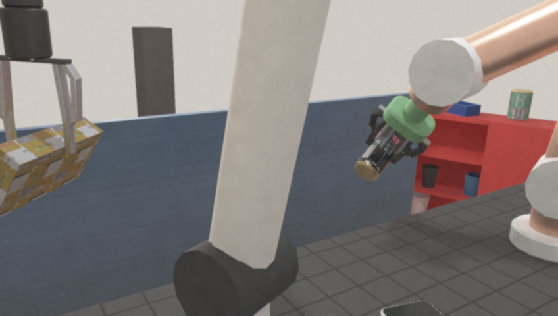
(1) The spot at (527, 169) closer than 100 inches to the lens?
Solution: yes
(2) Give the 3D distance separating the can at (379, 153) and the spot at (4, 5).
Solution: approx. 26.5 inches
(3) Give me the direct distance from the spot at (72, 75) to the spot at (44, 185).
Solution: approx. 6.9 inches
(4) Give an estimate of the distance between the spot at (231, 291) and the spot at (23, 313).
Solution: approx. 27.9 inches
